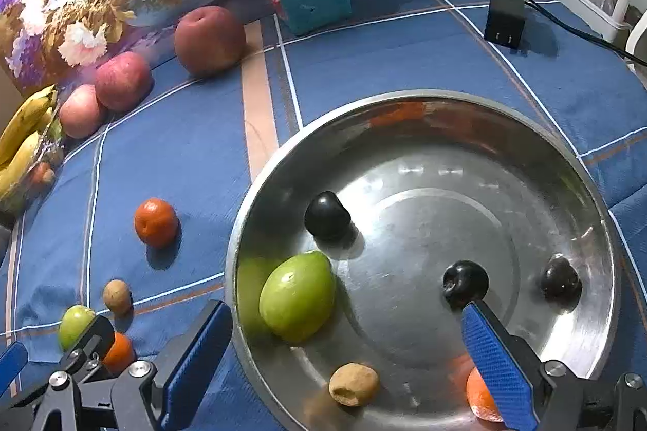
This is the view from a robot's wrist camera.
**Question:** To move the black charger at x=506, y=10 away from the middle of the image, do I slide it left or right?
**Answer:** Right.

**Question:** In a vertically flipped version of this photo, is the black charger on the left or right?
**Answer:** Right.

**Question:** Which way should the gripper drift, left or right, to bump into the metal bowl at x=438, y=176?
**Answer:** Right.

